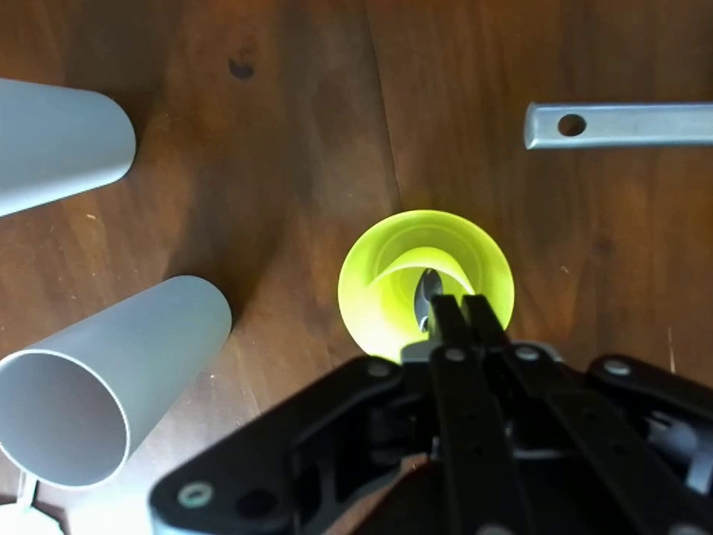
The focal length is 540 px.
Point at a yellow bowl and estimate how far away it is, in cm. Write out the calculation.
Pixel: (481, 255)
Edges: (339, 306), (503, 253)
Span in the image = √((503 - 339)² + (306 - 253)²) = 172 px
Physical span ≈ 11.8 cm
Distance from the camera = focal length · physical span / span in the image = 540 · 11.8 / 172 = 37.0 cm
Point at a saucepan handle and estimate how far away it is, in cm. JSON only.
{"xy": [671, 125], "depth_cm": 27.6}
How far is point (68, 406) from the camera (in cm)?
35.3
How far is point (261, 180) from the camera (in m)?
0.416
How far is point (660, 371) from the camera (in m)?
0.120
